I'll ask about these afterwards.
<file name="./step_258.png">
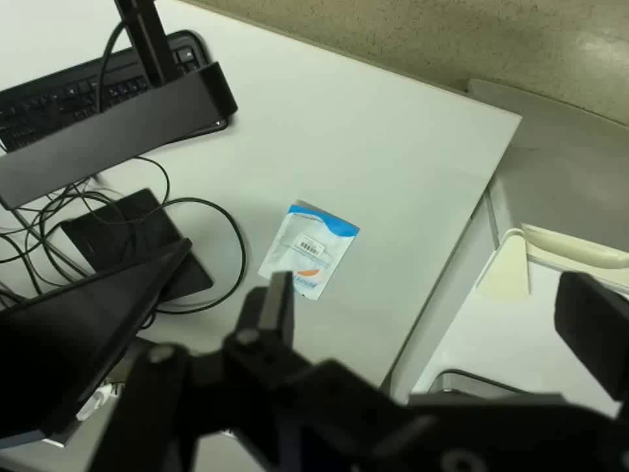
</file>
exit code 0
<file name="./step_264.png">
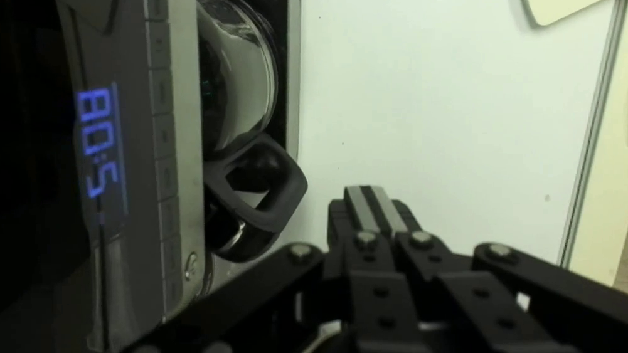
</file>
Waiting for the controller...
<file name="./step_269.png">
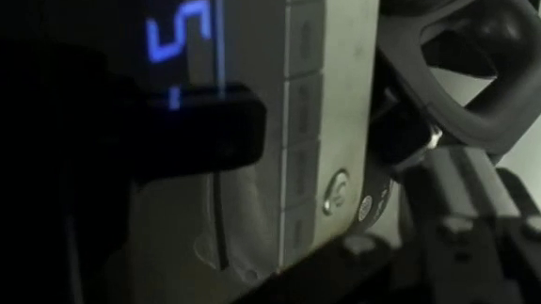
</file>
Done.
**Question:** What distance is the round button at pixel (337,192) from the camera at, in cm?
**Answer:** 18.1

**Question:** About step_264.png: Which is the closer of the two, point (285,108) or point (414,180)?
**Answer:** point (285,108)

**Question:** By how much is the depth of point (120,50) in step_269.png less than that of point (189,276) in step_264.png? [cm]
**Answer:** 8.9

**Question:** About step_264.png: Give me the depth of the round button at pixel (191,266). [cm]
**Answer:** 19.9

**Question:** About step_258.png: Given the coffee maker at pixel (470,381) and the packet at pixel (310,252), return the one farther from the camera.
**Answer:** packet

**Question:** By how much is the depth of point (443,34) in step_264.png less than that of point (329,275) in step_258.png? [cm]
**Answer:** 55.7

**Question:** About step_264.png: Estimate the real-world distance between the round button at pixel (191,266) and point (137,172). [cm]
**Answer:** 5.7

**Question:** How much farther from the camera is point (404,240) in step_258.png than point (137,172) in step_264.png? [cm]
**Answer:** 71.5

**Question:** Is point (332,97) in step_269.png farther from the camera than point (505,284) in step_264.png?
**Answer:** Yes.

